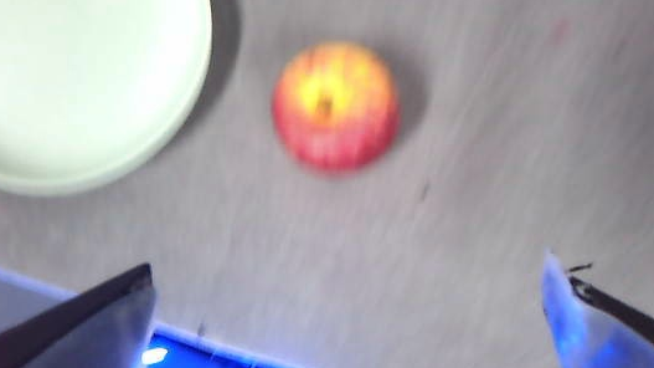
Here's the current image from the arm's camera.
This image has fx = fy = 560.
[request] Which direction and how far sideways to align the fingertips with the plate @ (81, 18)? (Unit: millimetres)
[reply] left: 180
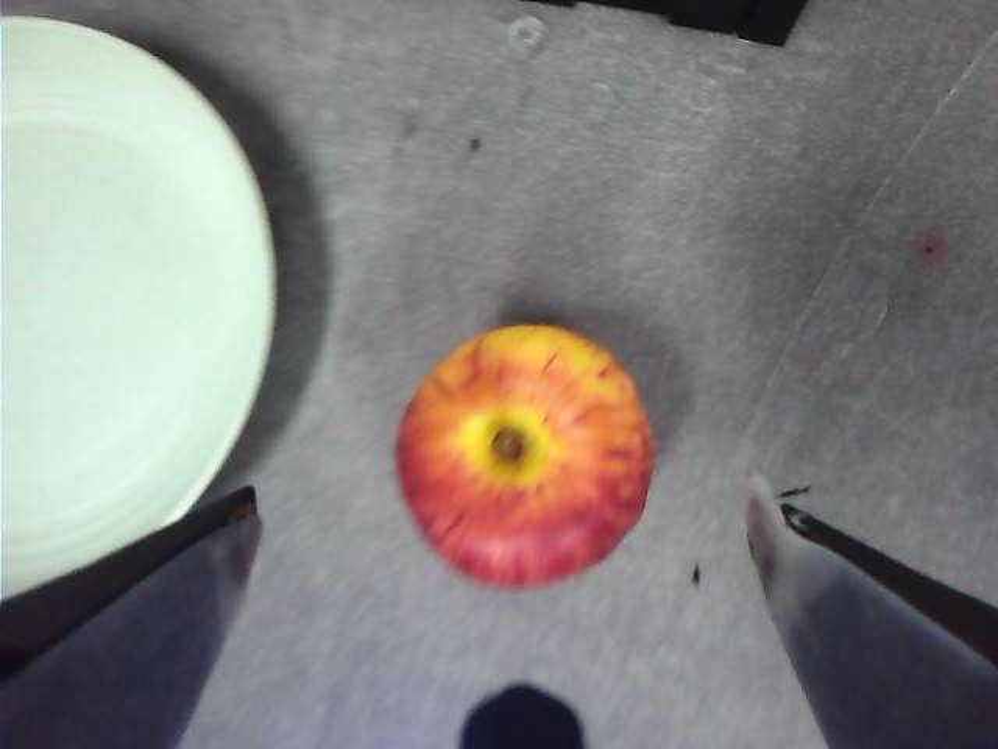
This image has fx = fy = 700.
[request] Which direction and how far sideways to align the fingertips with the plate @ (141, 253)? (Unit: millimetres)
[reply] left: 129
